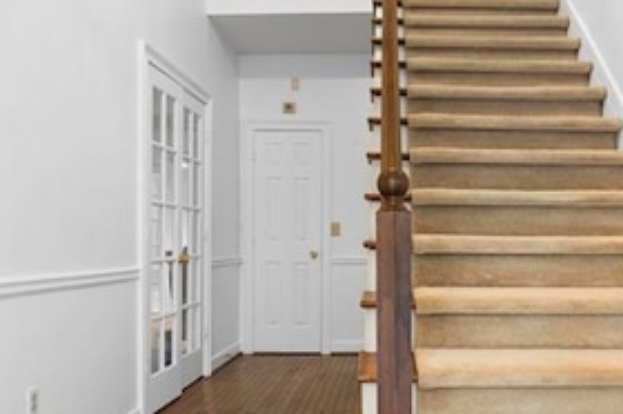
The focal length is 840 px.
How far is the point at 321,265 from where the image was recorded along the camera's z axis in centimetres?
705

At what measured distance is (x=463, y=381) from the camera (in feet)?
7.83

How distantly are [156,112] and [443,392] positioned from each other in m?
2.93

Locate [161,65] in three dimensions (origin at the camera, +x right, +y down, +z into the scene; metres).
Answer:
(-0.83, -0.79, 4.88)

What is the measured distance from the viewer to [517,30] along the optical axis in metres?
4.86

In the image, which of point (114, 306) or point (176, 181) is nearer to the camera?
point (114, 306)

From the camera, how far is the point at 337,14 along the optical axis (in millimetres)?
6013

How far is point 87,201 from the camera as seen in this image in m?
3.70

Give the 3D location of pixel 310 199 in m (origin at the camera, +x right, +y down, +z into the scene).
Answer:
(0.00, -0.06, 7.12)

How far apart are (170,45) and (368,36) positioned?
6.49 ft

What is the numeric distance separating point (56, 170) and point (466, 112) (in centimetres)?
183

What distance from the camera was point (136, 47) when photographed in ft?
14.6

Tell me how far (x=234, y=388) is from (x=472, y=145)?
2537 millimetres

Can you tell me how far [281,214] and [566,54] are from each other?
126 inches

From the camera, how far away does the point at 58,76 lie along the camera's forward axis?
342 cm

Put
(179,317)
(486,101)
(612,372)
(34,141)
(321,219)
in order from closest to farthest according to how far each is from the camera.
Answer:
1. (612,372)
2. (34,141)
3. (486,101)
4. (179,317)
5. (321,219)

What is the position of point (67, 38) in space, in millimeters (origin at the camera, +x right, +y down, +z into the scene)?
(-970, -670, 3525)

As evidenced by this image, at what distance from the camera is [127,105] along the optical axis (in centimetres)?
429

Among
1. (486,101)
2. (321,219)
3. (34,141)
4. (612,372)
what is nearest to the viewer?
(612,372)

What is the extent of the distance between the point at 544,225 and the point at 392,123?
98 cm

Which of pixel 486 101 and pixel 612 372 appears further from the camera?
pixel 486 101

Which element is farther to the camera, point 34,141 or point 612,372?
point 34,141

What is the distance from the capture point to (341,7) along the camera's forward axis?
234 inches
